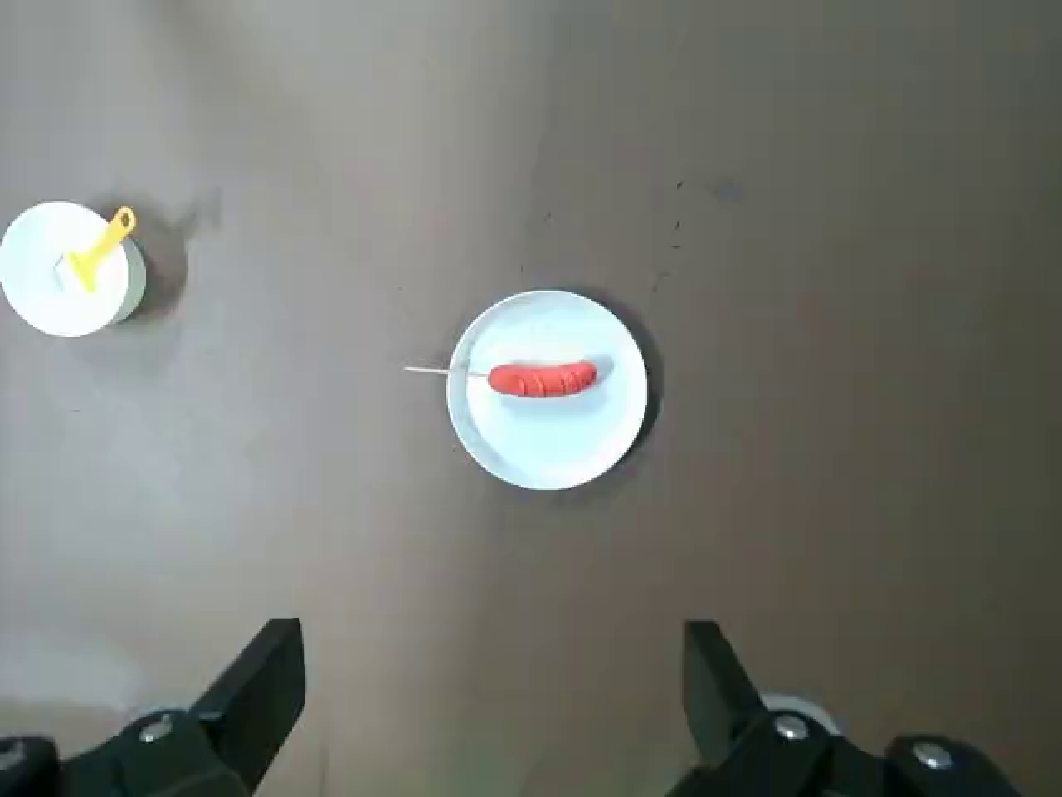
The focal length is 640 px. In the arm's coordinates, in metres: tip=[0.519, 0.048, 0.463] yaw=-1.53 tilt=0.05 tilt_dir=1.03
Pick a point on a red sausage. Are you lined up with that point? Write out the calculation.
Red sausage: pixel (518, 381)
Where the gripper would land: (546, 416)
Error right in the picture ≈ -0.024 m
Error up in the picture ≈ 0.035 m
Picture right, in the arm's axes = (cos(yaw), sin(yaw)) = (cos(-1.53), sin(-1.53)) = (0.041, -0.999)
Picture up, in the arm's axes = (-sin(yaw), cos(yaw)) = (0.999, 0.041)
Move = error right * picture right + error up * picture up = -0.024 * (0.041, -0.999) + 0.035 * (0.999, 0.041) = (0.034, 0.025) m
Target = tip + move = (0.519, 0.048) + (0.034, 0.025) = (0.553, 0.073) m
Length of the move = sqrt(0.034^2 + 0.025^2) = 0.042 m
Lined up (within 0.02 m)? 0.042 >= 0.02, so no
